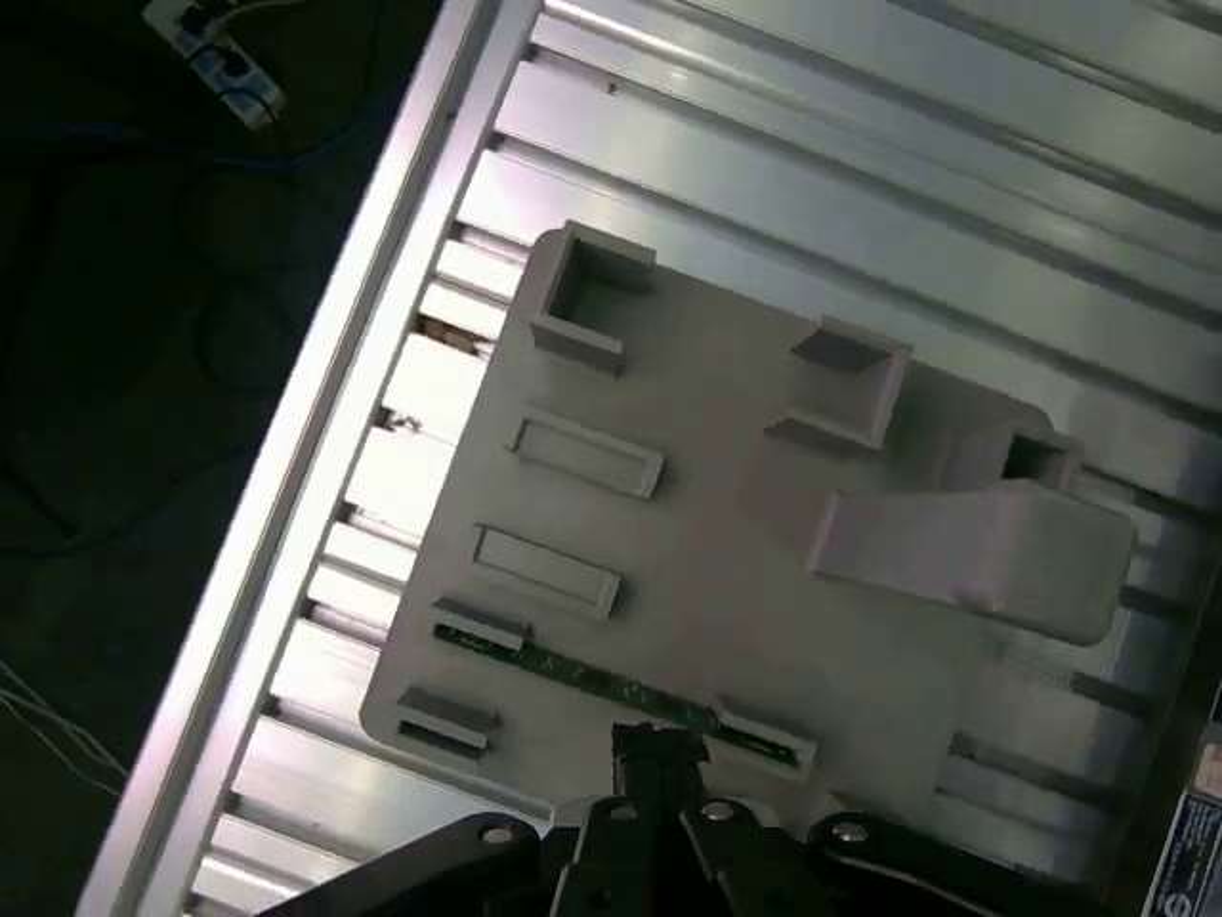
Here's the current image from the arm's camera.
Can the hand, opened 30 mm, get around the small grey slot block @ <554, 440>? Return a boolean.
true

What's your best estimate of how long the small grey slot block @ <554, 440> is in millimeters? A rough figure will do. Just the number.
55

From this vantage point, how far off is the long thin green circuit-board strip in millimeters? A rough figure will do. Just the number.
277

